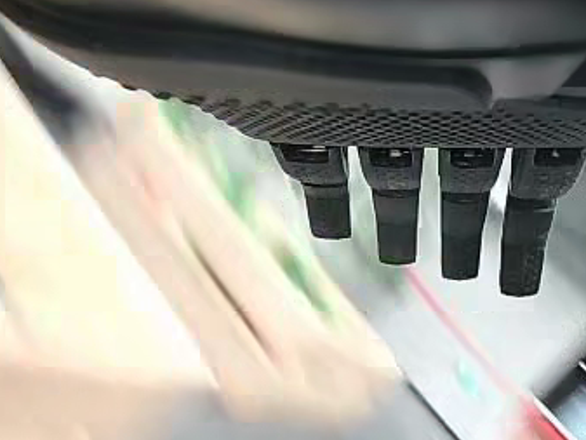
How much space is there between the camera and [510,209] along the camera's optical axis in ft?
0.484

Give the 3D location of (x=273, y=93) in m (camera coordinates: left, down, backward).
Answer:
(0.002, -0.015, -0.070)

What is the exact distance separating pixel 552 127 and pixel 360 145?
0.033 m

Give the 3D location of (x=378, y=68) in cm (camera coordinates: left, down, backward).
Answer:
(-0.9, -1.6, -5.8)

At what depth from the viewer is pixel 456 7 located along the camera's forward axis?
1.94 inches

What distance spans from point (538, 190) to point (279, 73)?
95mm

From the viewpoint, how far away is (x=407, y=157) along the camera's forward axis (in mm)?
132

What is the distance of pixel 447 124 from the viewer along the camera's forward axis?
0.076 m

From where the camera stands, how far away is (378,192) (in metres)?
0.156

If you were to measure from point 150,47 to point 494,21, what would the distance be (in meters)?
0.036

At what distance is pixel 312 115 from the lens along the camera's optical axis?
81 mm

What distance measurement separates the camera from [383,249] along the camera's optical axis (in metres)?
0.177

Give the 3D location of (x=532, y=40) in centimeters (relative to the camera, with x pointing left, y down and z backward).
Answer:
(-2.3, -1.7, -5.0)

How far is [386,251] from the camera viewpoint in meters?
0.177

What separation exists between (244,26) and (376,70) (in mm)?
13

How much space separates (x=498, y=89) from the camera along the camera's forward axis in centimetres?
5.8
